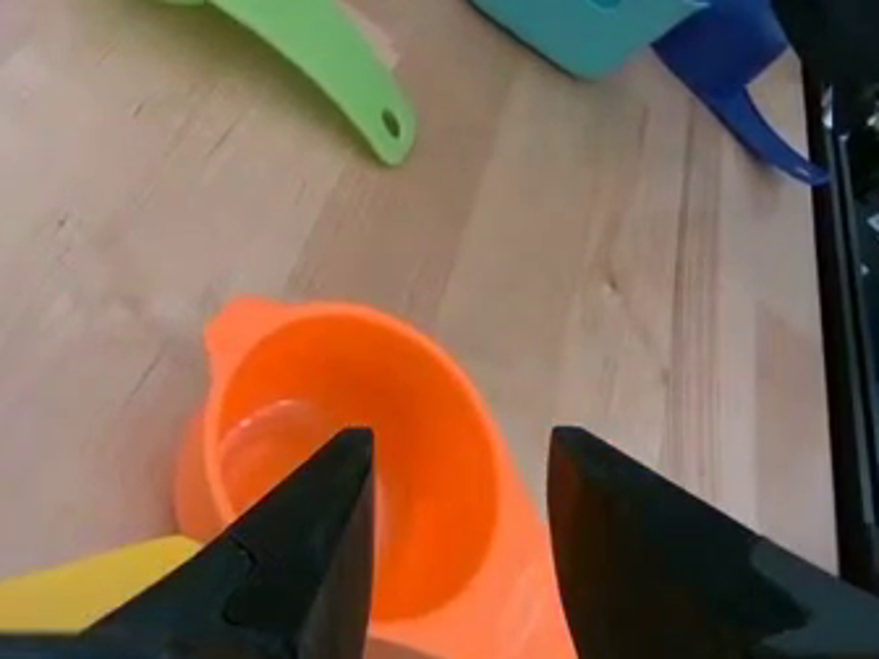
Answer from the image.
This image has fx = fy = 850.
Scanning the image like a line of Arabic text, which would you come to first, the orange measuring cup at 323,367 or the light blue cup at 571,1? The light blue cup.
Does a tool sliding straight from the light blue cup at 571,1 to the orange measuring cup at 323,367 move toward the image's right edge? No.
If the only one of the light blue cup at 571,1 and the orange measuring cup at 323,367 left unmoved is the one nearest the lens, is the light blue cup at 571,1 left unmoved? No.
